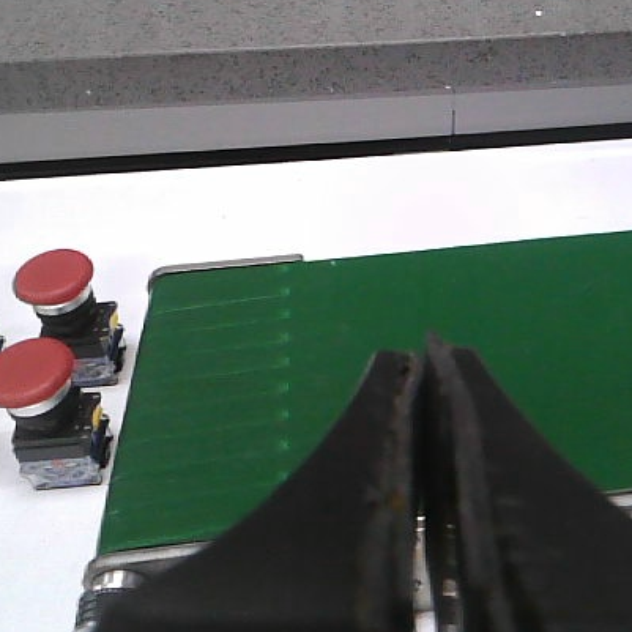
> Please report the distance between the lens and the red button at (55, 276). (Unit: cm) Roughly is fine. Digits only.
39
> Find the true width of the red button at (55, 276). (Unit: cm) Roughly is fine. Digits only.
4
